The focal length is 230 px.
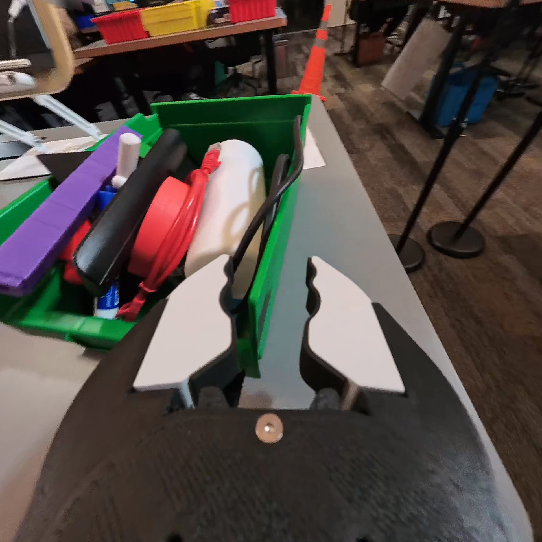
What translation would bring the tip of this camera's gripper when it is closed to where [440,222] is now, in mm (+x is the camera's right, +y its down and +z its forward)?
(937, -261, 1112)

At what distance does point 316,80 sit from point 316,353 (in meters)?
3.16

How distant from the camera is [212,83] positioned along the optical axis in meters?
2.87

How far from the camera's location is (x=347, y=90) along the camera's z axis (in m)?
2.72

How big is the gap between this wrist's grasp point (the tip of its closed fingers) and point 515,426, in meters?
1.05

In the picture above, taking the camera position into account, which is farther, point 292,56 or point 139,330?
point 292,56

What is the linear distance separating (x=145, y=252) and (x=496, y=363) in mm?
1150

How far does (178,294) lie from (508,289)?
137.2 cm

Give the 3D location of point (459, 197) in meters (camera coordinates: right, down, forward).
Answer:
(1.134, -0.444, 1.368)

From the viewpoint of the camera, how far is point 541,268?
1.02m

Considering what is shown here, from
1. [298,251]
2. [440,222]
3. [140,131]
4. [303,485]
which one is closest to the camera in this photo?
[303,485]

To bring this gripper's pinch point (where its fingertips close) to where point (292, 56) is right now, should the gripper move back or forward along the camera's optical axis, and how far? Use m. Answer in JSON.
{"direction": "forward", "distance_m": 3.961}

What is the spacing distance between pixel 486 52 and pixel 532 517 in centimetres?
118.3

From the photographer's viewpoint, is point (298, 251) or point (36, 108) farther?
point (36, 108)

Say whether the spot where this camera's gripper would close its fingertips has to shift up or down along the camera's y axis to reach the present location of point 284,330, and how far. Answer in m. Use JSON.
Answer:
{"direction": "down", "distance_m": 0.059}

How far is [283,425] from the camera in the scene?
52mm

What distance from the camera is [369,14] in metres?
2.97

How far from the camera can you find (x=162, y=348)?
0.07m

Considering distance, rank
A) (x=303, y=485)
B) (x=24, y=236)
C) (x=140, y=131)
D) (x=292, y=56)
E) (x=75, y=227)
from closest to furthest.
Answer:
1. (x=303, y=485)
2. (x=24, y=236)
3. (x=75, y=227)
4. (x=140, y=131)
5. (x=292, y=56)

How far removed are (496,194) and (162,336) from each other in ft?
6.34

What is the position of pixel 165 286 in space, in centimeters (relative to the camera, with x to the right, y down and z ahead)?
(-10.9, 1.7, 23.6)

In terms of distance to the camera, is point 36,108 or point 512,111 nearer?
point 36,108

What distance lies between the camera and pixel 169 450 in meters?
0.05

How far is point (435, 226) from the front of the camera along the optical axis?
3.919ft

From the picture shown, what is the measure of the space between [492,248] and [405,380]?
4.880 ft

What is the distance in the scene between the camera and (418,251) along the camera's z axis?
3.615 feet

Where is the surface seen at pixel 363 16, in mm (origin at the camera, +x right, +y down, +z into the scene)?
(1224, -3374, 3012)
